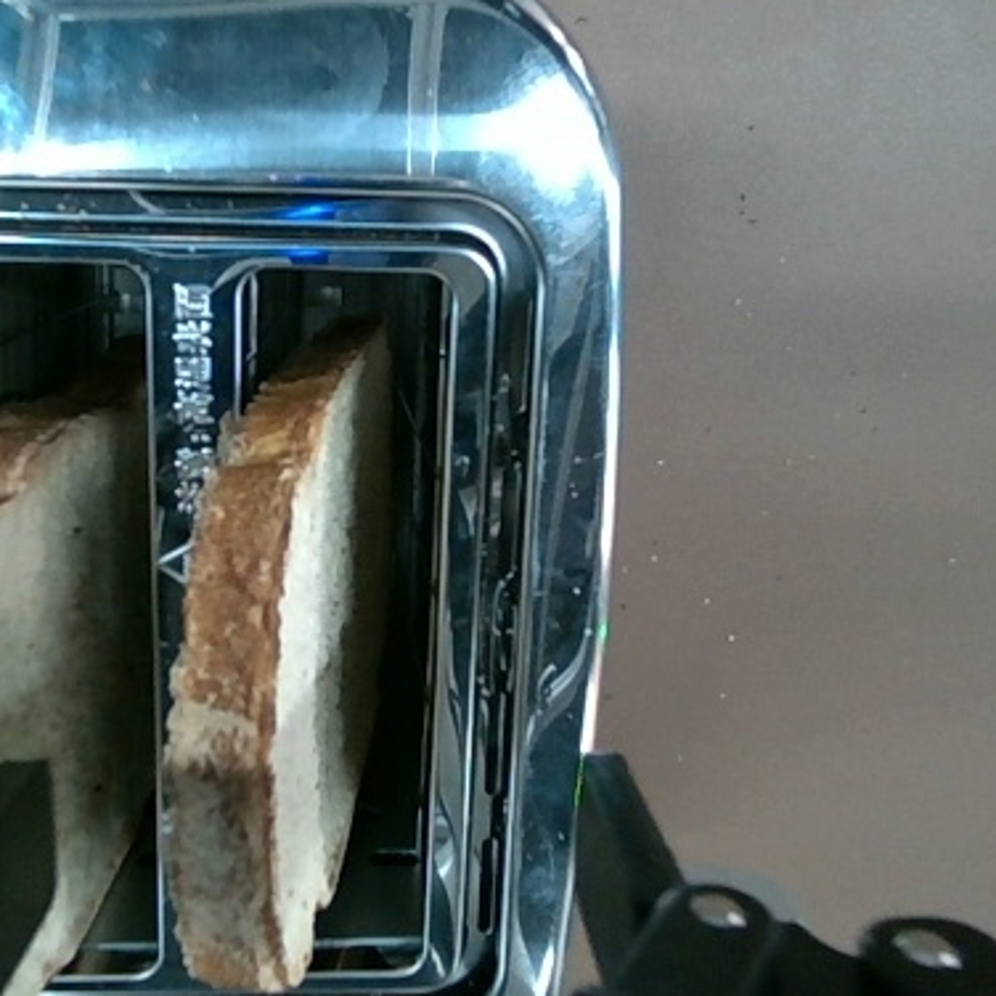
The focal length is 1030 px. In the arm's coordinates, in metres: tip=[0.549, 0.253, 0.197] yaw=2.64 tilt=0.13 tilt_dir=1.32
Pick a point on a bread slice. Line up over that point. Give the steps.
Bread slice: at (276, 671)
Where the gripper would land: (317, 791)
Error right in the image ≈ -0.004 m
Error up in the image ≈ 0.028 m
Image right, in the arm's axes = (cos(yaw), sin(yaw)) = (cos(2.64), sin(2.64)) = (-0.877, 0.481)
Image up, in the arm's axes = (-sin(yaw), cos(yaw)) = (-0.481, -0.877)
Move = error right · image right + error up · image up = -0.004 · (-0.877, 0.481) + 0.028 · (-0.481, -0.877) = (-0.010, -0.026) m
Target = tip + move = (0.549, 0.253) + (-0.010, -0.026) = (0.539, 0.227) m
Length of the move = √((-0.010)² + (-0.026)²) = 0.028 m
Lined up before moving (within 0.02 m)? 0.028 ≥ 0.02, so no
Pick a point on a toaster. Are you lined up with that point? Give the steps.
Toaster: at (51, 141)
Where the gripper would land: (317, 791)
Error right in the image ≈ -0.039 m
Error up in the image ≈ 0.103 m
Image right, in the arm's axes = (cos(yaw), sin(yaw)) = (cos(2.64), sin(2.64)) = (-0.877, 0.481)
Image up, in the arm's axes = (-sin(yaw), cos(yaw)) = (-0.481, -0.877)
Move = error right · image right + error up · image up = -0.039 · (-0.877, 0.481) + 0.103 · (-0.481, -0.877) = (-0.015, -0.109) m
Target = tip + move = (0.549, 0.253) + (-0.015, -0.109) = (0.534, 0.144) m
Length of the move = √((-0.015)² + (-0.109)²) = 0.110 m
Lined up (within 0.02 m)? 0.110 ≥ 0.02, so no
